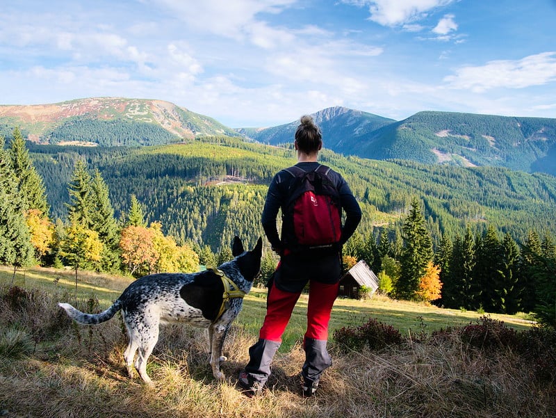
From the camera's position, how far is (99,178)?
43.8 metres

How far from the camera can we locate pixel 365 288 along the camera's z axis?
41500 mm

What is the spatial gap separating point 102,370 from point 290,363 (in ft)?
7.05

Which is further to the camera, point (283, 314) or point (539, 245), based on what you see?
point (539, 245)

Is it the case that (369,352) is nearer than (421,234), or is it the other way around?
(369,352)

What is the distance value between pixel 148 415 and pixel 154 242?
42755mm

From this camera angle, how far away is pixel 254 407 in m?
3.33

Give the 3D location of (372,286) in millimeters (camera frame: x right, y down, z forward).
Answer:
(11845, 9632, 43500)

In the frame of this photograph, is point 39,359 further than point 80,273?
No

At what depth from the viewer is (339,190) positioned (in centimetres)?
369

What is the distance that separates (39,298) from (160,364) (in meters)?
3.22

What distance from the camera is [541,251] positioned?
37.5 metres

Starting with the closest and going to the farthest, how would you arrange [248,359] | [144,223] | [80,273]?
1. [248,359]
2. [80,273]
3. [144,223]

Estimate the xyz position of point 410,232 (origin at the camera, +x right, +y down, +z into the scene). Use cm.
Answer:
(1645, 294, 4328)

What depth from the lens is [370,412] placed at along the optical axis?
10.6ft

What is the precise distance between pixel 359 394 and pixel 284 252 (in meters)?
1.63

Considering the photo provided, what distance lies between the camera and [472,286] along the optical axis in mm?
40688

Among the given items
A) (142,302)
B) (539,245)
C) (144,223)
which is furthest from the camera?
(144,223)

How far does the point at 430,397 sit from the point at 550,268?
380 cm

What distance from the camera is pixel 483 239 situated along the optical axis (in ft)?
140

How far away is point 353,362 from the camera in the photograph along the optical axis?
4398 millimetres

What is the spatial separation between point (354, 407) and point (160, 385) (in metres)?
1.96

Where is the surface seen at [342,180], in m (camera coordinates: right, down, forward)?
(0.70, -0.30, 3.73)
